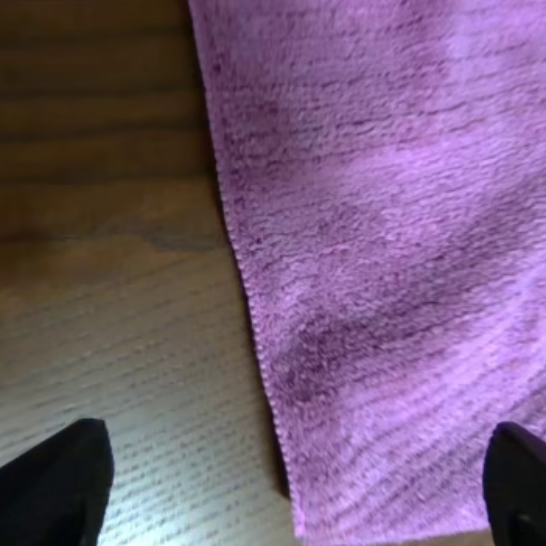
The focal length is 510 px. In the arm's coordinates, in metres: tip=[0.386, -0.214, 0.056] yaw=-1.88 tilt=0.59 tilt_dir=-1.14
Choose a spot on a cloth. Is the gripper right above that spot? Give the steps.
Cloth: pixel (487, 167)
Going straight down, the gripper lands at: (194, 364)
Gap right in the image ≈ 0.110 m
Gap up in the image ≈ 0.064 m
Image right, in the arm's axes = (cos(yaw), sin(yaw)) = (cos(-1.88), sin(-1.88)) = (-0.304, -0.953)
Image up, in the arm's axes = (-sin(yaw), cos(yaw)) = (0.953, -0.304)
Move = gap right · image right + gap up · image up = 0.110 · (-0.304, -0.953) + 0.064 · (0.953, -0.304) = (0.028, -0.124) m
Goal = tip + move = (0.386, -0.214) + (0.028, -0.124) = (0.414, -0.338) m
Distance to move = √(0.028² + (-0.124)²) = 0.127 m
Lined up (within 0.02 m)? 0.127 ≥ 0.02, so no
